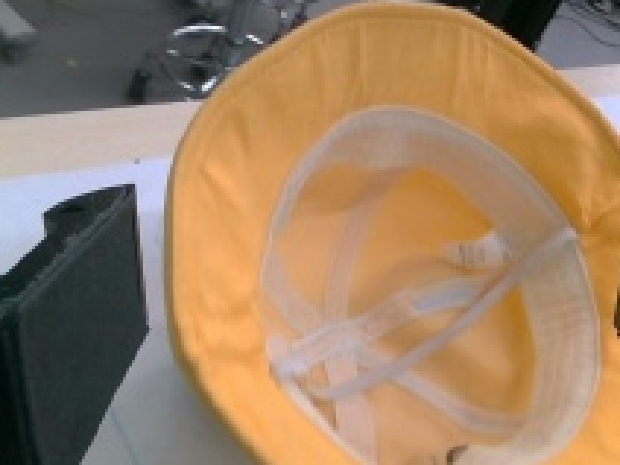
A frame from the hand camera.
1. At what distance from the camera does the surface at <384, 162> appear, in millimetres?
approx. 268 mm
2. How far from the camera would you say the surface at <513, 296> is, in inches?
approx. 11.5 in
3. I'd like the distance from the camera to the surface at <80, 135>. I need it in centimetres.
approx. 37.2 cm
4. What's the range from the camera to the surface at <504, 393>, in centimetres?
approx. 28.0 cm
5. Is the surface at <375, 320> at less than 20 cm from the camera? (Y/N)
N
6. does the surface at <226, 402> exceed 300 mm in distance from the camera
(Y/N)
N
